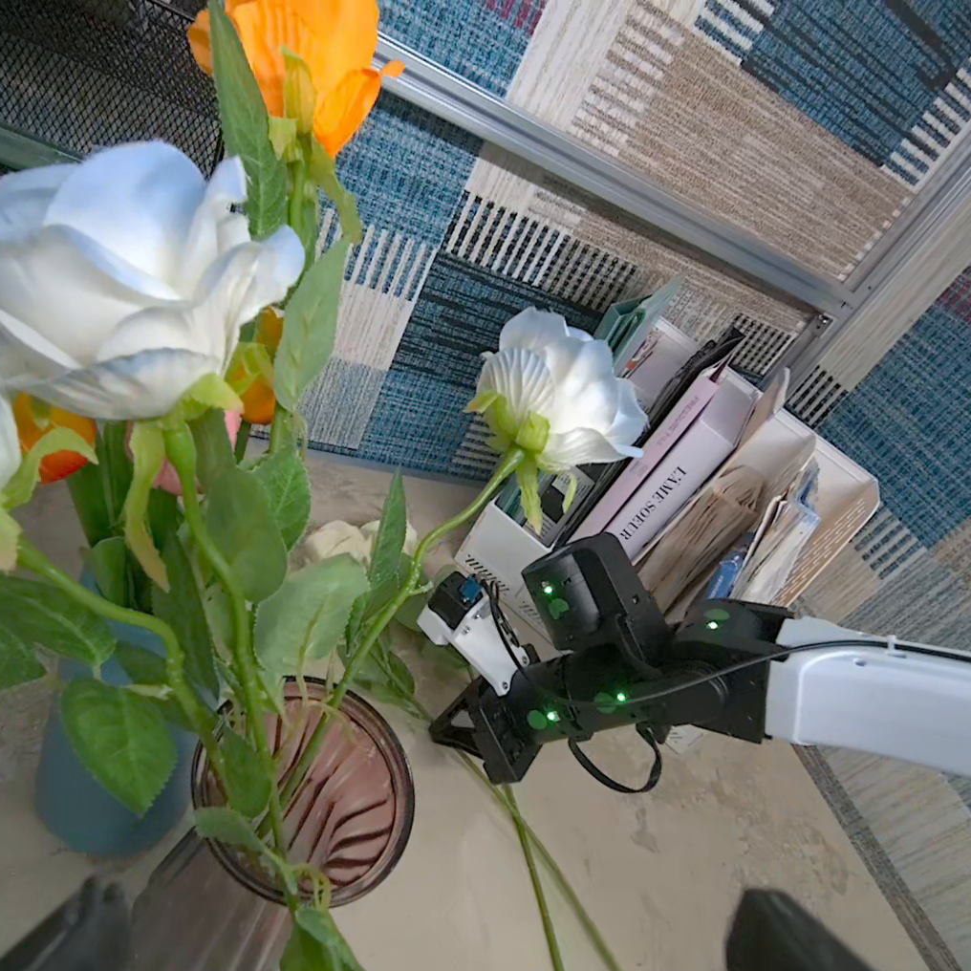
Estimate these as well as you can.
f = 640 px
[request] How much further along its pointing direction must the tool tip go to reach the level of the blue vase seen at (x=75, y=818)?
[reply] 21.0 centimetres
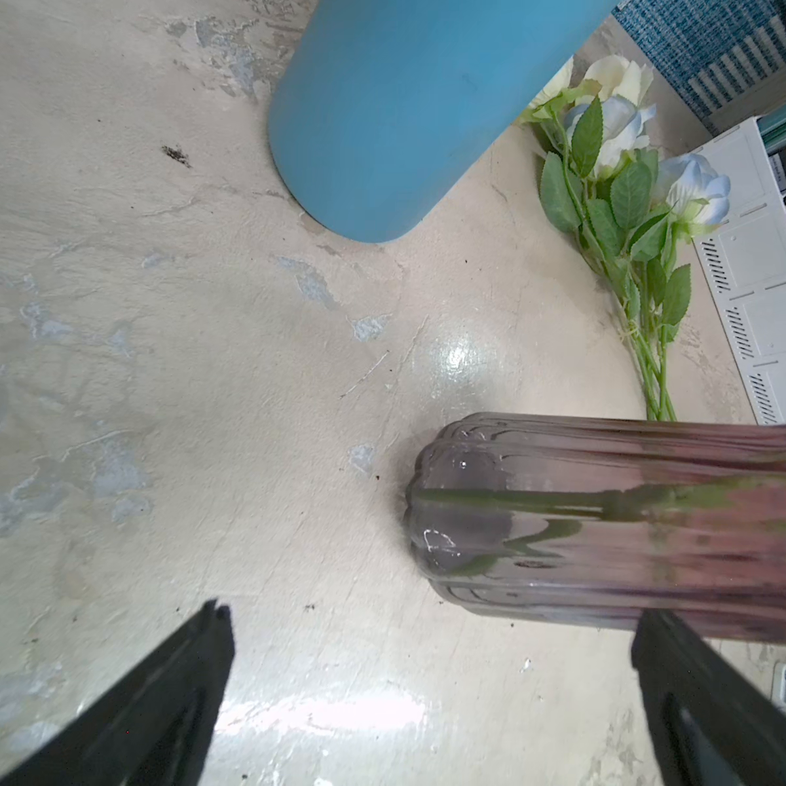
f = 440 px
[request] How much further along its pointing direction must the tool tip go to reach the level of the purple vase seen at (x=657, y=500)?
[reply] 5.2 centimetres
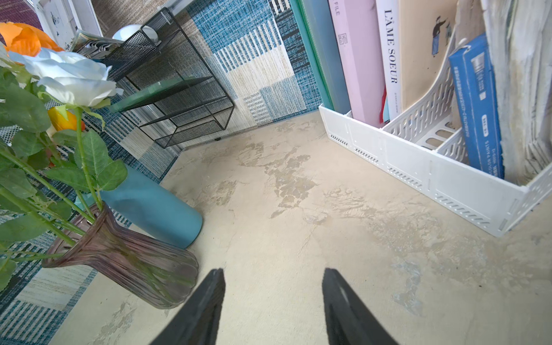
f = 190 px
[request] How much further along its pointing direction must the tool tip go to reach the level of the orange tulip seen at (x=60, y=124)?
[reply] 23.4 centimetres
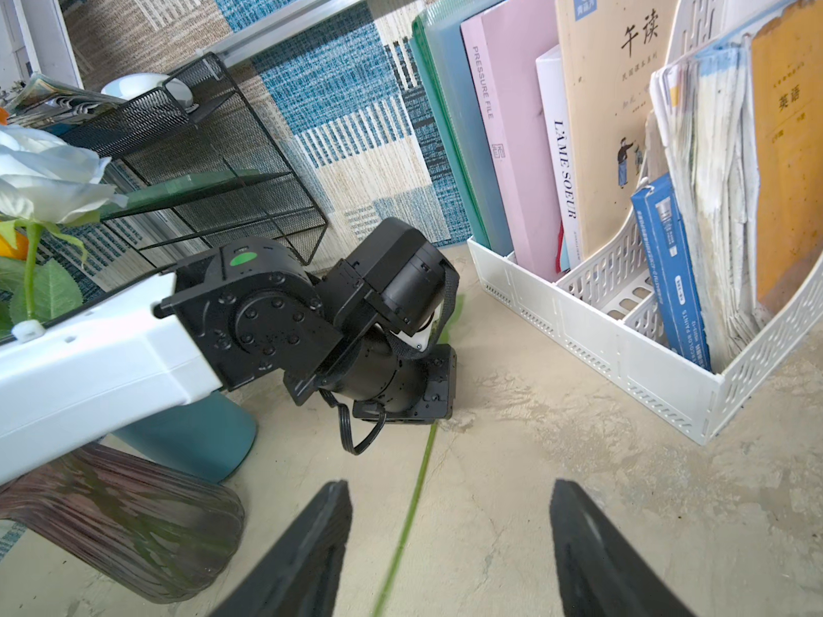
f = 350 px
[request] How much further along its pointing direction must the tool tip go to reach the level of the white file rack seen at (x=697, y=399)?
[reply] 15.3 centimetres
